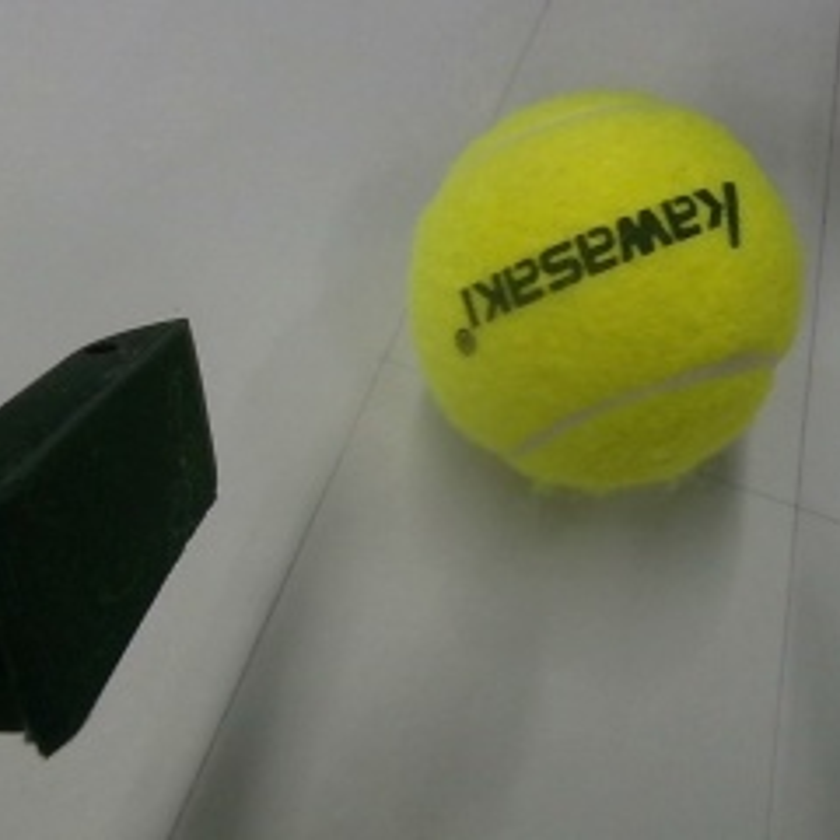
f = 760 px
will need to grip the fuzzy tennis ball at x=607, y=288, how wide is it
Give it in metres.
Close to 0.060 metres.
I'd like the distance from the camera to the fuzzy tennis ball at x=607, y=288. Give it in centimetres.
Estimated at 10.4 centimetres.
